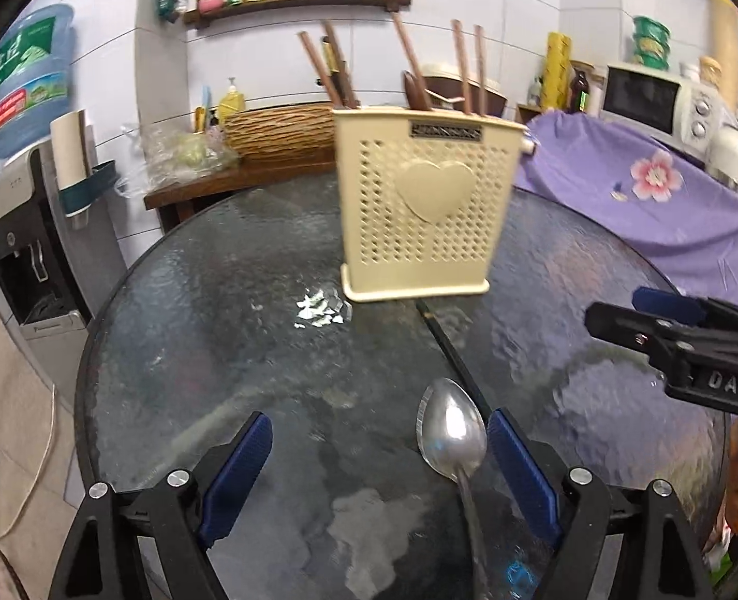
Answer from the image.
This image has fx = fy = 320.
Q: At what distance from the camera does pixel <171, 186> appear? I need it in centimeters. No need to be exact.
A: 65
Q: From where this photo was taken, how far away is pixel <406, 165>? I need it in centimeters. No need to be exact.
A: 20
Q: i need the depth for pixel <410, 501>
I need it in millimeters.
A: 139
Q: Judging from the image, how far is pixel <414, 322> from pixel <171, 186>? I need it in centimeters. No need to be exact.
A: 74
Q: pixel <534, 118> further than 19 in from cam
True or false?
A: true
